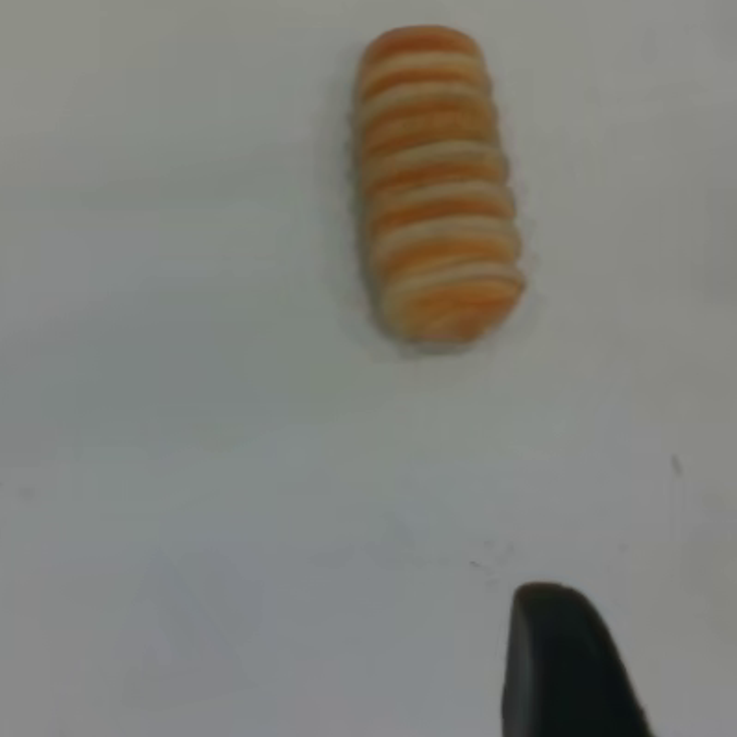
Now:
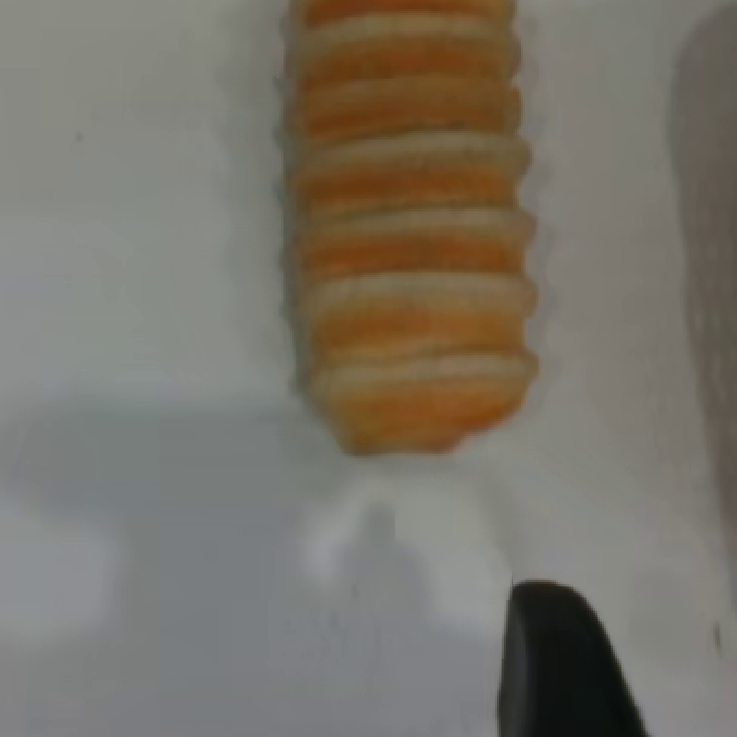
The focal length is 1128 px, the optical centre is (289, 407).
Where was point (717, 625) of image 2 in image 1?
[676, 457]
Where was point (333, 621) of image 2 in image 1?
[407, 461]
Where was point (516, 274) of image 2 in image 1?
[506, 222]
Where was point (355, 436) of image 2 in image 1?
[411, 329]
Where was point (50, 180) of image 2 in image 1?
[207, 205]
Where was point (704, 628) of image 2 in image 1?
[667, 460]
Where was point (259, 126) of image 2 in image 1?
[337, 170]
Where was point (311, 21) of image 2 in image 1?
[365, 98]
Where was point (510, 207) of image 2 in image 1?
[499, 185]
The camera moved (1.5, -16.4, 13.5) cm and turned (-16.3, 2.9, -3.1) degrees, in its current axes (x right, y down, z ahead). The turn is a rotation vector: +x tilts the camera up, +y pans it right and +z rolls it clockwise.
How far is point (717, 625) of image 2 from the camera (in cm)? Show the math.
In image 1: (676, 457)
Lens distortion: small
Corrected for the turn = (676, 457) rotated by (16.3, -2.9, 3.1) degrees = (627, 153)
Disparity in y = 153 - 625 = -472 px
Pixels from centre = 153 - 407 = -254 px
Depth = (focal length * move down - pixels from centre * move ahead) / disparity = (1128 * (-16.4) - (-254) * 13.5) / (-472) = (-18499.2 - (-3429)) / (-472) = -15070.2 / (-472) = 31.9 cm
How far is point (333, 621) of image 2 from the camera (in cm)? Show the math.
In image 1: (407, 461)
Lens distortion: small
Corrected for the turn = (407, 461) rotated by (16.3, -2.9, 3.1) degrees = (357, 140)
Disparity in y = 140 - 621 = -481 px
Pixels from centre = 140 - 407 = -267 px
Depth = (focal length * move down - pixels from centre * move ahead) / disparity = (1128 * (-16.4) - (-267) * 13.5) / (-481) = (-18499.2 - (-3604.5)) / (-481) = -14894.7 / (-481) = 31.0 cm
